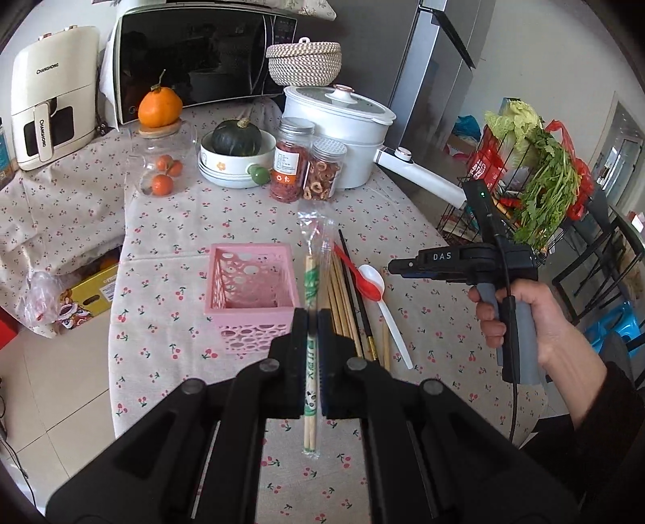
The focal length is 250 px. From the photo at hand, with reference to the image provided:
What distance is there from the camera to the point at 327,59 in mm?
398

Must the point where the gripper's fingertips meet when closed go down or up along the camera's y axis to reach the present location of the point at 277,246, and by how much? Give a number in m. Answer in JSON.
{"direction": "up", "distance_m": 0.042}

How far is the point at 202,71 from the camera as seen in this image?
1.300 feet

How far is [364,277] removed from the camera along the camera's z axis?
34.7 centimetres

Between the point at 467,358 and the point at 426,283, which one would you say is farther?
the point at 426,283

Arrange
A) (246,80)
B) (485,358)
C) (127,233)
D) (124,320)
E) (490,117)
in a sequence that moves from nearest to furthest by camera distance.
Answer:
(124,320) → (485,358) → (127,233) → (490,117) → (246,80)

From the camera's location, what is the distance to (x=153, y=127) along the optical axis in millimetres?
316

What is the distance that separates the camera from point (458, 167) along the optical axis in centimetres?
197.0

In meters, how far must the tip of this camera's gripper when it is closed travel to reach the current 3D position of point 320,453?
0.17

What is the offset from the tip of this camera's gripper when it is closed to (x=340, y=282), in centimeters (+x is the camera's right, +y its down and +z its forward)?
(3.9, 0.5, 20.6)

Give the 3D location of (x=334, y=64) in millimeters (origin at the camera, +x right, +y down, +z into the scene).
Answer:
(50, -411, 422)

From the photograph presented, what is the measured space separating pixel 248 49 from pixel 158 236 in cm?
48.1

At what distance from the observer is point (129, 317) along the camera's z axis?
0.778 ft

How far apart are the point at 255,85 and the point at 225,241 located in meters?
0.45

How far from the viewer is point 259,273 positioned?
10.05 inches

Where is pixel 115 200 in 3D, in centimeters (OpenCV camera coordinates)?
(-46.3, -12.5, 43.9)

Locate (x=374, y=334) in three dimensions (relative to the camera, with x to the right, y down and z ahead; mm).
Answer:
(80, 103, 299)

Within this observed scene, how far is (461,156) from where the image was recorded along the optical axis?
2120mm

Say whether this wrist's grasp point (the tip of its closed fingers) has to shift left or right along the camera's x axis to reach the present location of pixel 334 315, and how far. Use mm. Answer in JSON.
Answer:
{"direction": "right", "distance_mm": 29}

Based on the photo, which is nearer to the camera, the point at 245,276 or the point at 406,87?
the point at 245,276

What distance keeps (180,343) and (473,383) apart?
38.0cm

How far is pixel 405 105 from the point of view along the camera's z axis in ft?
1.85

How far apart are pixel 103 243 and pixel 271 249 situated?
1.664 feet

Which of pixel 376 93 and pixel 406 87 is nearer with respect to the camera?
pixel 406 87

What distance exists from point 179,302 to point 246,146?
0.29 m

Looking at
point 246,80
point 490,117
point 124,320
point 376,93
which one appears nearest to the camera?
point 124,320

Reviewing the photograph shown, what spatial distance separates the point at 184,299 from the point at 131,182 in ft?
1.08
